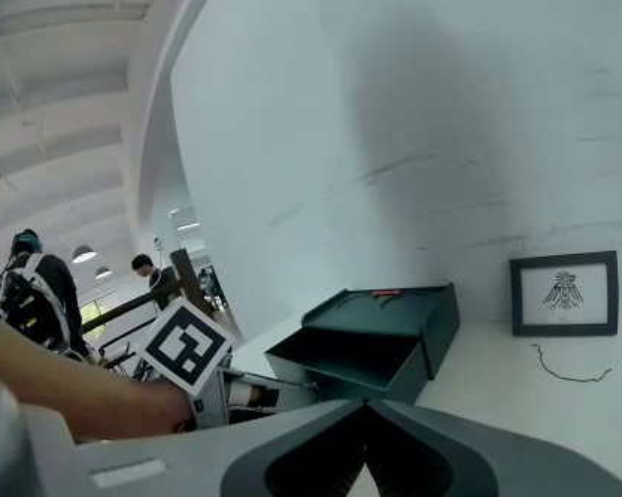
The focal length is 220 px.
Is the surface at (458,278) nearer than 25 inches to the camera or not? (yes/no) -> Yes
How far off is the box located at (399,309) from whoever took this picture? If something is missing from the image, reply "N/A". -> Along the camera's viewing axis, the box located at (399,309) is 12.3 inches out.
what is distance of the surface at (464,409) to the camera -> The scene depth at the surface at (464,409) is 6.2 inches.
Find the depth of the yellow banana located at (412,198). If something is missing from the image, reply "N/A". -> N/A
